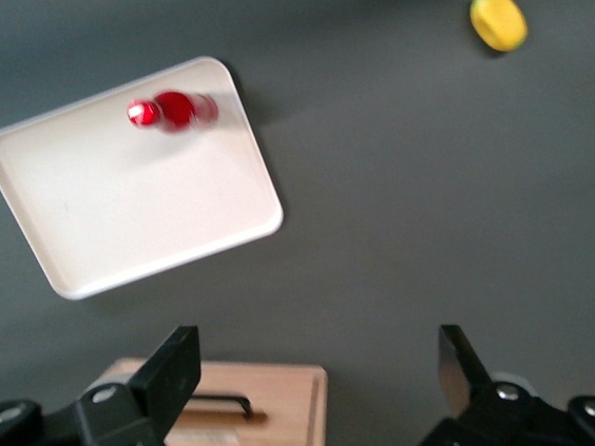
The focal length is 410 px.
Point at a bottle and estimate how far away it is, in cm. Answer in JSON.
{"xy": [174, 111], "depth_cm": 43.2}
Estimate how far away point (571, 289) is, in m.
0.65
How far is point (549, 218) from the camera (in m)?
0.62
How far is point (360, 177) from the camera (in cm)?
60.1
